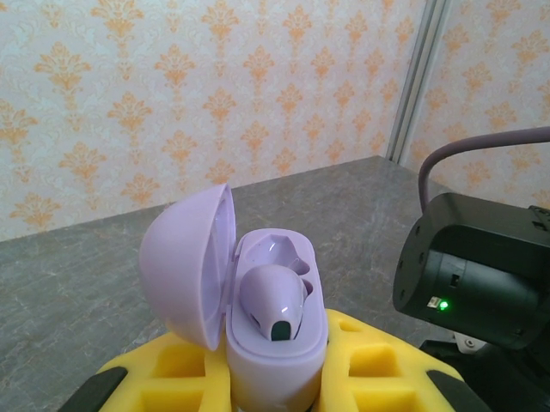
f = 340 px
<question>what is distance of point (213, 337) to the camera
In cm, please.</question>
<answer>6.4</answer>
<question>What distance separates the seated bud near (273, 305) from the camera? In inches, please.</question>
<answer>2.4</answer>
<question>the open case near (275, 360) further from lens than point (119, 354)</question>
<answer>No.</answer>
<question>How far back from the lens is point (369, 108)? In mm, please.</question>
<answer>763</answer>
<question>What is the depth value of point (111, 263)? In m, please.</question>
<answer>0.441</answer>
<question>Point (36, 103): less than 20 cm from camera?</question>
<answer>No.</answer>
